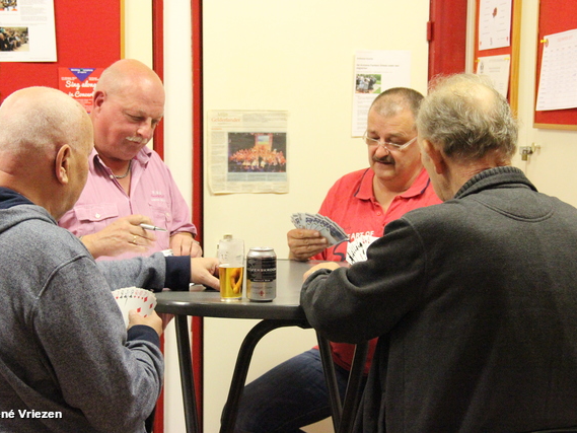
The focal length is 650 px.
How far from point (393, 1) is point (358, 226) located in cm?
142

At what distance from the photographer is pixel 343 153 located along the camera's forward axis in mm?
3339

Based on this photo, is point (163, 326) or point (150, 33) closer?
point (163, 326)

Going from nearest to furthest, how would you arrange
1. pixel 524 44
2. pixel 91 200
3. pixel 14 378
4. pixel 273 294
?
pixel 14 378, pixel 273 294, pixel 91 200, pixel 524 44

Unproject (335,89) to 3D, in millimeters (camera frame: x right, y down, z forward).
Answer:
(238, -648, 3311)

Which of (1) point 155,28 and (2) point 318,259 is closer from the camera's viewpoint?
(2) point 318,259

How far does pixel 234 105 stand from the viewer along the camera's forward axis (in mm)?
3277

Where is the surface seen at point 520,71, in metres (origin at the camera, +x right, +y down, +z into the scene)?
(1.04, -0.65, 2.89)

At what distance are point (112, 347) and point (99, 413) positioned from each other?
0.13 metres

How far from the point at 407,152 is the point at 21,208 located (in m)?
1.53

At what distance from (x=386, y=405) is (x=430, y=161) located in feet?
2.02

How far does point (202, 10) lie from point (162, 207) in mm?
1139

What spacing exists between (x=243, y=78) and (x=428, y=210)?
2042 millimetres

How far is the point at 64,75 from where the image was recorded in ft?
10.1

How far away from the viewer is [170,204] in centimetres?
273

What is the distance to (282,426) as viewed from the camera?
7.74ft

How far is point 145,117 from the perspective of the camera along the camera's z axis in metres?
2.46

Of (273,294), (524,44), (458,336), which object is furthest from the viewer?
(524,44)

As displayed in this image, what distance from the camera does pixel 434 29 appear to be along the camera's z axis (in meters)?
3.33

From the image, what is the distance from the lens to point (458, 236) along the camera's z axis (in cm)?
136

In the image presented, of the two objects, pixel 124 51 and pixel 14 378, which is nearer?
pixel 14 378

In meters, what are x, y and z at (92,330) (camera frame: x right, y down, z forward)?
(-0.37, 0.21, 1.21)

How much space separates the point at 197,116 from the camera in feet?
10.7
